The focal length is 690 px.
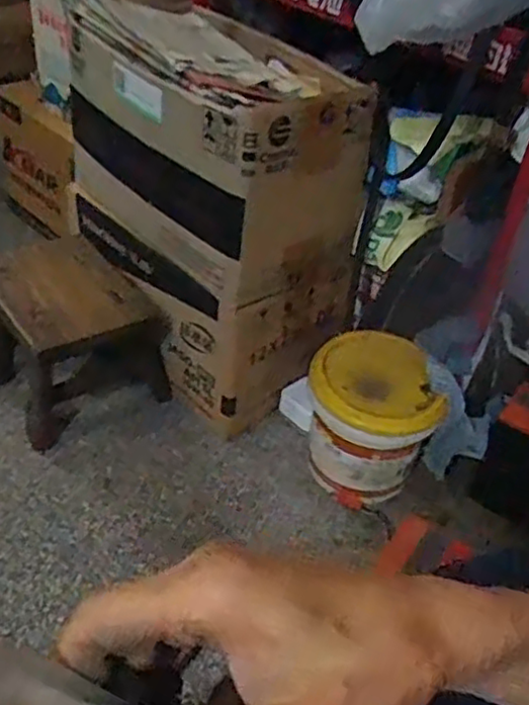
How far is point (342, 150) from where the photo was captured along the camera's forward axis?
842 mm

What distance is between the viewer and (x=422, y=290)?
3.338 feet

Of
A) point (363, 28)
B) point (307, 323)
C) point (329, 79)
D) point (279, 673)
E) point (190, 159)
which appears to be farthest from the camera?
point (307, 323)

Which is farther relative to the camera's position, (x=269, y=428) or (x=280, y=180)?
(x=269, y=428)

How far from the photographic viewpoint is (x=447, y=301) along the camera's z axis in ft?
3.380

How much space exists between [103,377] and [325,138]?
1.660 feet

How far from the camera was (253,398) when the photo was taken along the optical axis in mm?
1024

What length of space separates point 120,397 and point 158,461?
0.138 meters

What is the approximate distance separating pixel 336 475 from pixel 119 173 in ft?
1.669

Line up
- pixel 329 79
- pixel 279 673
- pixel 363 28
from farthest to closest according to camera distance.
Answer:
pixel 329 79
pixel 363 28
pixel 279 673

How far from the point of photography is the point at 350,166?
0.859 meters

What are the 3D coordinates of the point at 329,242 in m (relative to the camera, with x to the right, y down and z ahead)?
(0.087, -0.149, 0.933)

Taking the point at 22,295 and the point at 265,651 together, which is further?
the point at 22,295

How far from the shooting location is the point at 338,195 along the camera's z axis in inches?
34.49

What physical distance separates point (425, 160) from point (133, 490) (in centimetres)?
58.8

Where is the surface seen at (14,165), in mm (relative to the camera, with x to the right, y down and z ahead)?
(-506, -379, 1400)

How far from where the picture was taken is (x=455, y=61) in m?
0.809

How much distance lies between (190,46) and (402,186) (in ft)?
1.482

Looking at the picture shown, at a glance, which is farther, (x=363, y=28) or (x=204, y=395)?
(x=204, y=395)

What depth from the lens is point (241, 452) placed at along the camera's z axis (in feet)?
3.292

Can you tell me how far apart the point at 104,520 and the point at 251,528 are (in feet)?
0.631

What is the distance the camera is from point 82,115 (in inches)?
38.91

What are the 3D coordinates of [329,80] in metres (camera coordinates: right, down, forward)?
(0.086, -0.361, 0.916)
